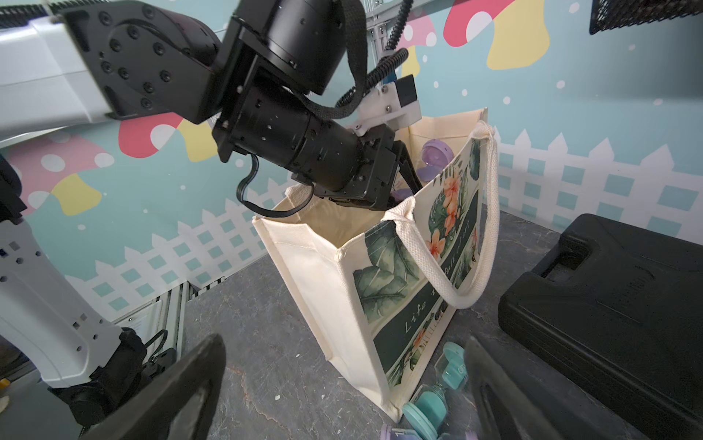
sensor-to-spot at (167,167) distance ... 0.564 m
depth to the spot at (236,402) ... 0.378 m
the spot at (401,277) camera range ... 0.248 m
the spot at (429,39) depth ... 0.579 m
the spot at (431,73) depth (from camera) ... 0.616 m
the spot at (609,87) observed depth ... 0.360 m
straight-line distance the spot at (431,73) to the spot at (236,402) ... 0.748 m
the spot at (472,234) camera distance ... 0.372 m
